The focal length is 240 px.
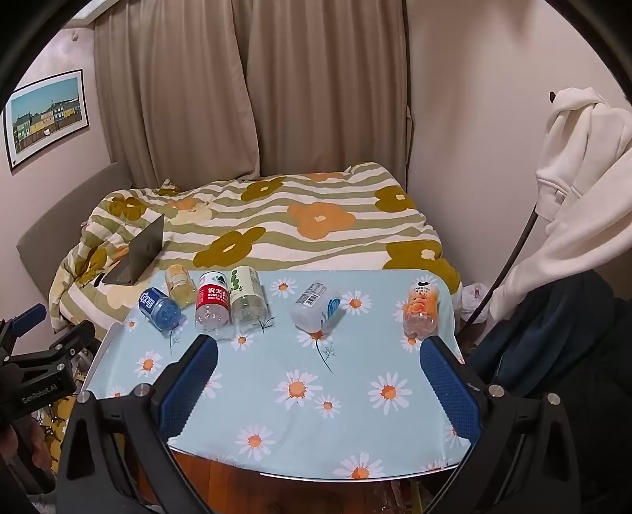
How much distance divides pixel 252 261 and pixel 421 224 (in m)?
0.659

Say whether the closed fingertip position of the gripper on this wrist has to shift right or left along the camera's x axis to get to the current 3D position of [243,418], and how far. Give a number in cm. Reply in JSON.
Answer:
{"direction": "left", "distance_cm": 10.7}

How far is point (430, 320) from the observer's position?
34.8cm

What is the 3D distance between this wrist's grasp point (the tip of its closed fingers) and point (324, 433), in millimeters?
235

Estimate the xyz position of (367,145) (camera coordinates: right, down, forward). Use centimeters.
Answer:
(35.1, -85.7, 149.7)

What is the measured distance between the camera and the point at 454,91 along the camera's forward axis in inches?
28.12

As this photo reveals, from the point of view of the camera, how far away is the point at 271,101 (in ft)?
4.055

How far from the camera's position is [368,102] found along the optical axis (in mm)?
1292

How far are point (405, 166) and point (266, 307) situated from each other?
1422 millimetres

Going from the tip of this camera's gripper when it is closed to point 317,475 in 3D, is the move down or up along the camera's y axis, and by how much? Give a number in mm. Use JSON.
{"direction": "down", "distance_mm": 225}

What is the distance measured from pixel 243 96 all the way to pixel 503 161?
1350mm

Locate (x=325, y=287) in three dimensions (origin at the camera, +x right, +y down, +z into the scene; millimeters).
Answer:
(16, 30, 403)

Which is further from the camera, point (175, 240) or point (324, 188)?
point (324, 188)

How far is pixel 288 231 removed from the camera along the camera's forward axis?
0.942m

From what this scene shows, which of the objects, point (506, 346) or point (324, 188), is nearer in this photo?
point (506, 346)

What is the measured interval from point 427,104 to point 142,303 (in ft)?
4.797

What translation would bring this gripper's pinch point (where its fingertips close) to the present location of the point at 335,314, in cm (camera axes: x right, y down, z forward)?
(3.4, 4.4, 30.4)

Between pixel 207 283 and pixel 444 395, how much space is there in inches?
16.97

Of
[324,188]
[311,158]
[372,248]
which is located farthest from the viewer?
[311,158]

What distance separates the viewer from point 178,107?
3.863 ft

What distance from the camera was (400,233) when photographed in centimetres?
82.7

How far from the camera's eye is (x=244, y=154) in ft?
4.570

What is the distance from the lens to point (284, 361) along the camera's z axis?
14.41 inches

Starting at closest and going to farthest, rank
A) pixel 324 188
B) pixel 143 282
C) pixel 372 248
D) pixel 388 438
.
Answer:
pixel 388 438 < pixel 372 248 < pixel 143 282 < pixel 324 188

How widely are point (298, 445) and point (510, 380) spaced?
315mm

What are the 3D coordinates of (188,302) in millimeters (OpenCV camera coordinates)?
(-270, 69, 459)
